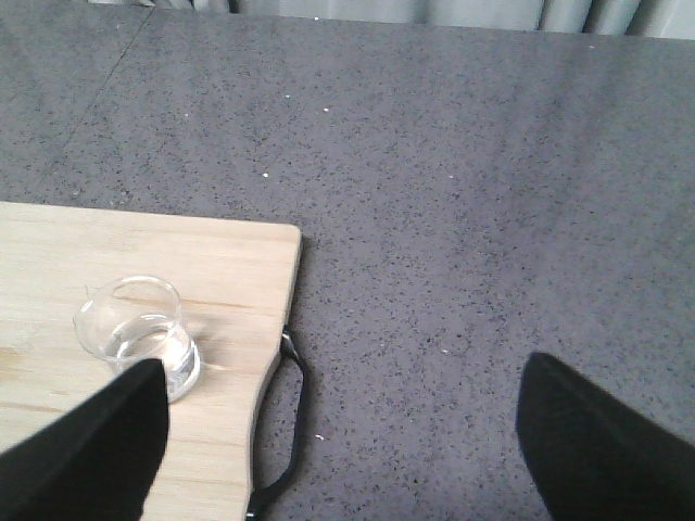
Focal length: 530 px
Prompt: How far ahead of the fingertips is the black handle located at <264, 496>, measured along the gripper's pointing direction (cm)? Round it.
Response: 11 centimetres.

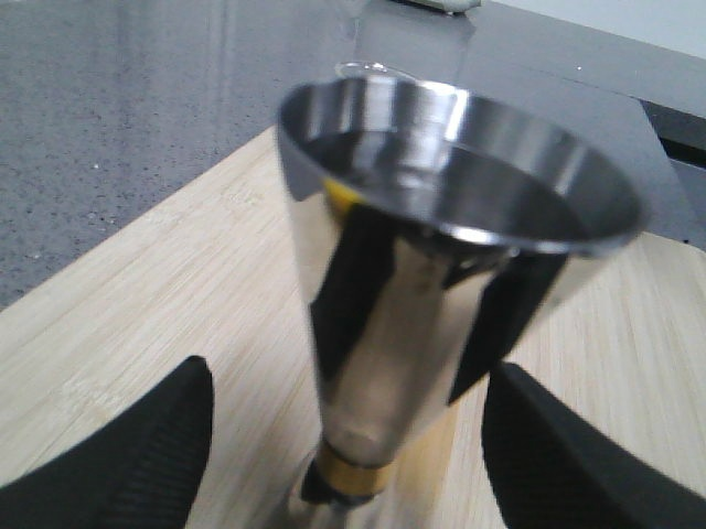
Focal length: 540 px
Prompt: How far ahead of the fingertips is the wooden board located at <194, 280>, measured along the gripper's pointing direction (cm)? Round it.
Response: 10 centimetres.

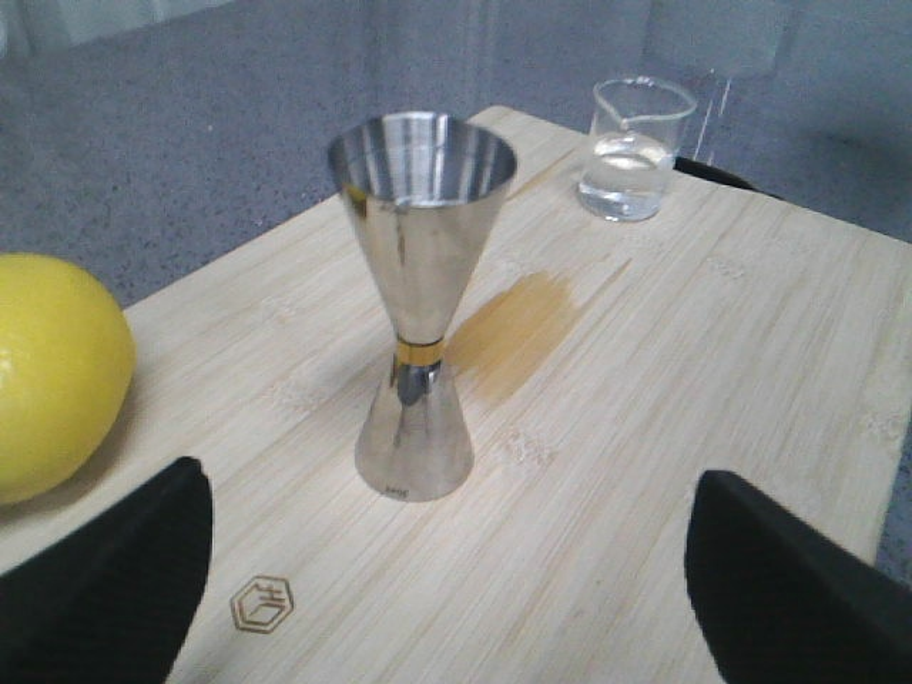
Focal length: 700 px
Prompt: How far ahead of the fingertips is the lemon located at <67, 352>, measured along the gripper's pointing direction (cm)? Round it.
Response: 9 centimetres.

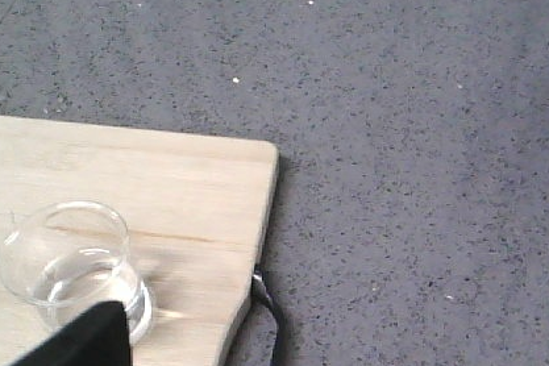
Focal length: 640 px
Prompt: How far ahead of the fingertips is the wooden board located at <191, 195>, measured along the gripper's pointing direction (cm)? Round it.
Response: 23 centimetres.

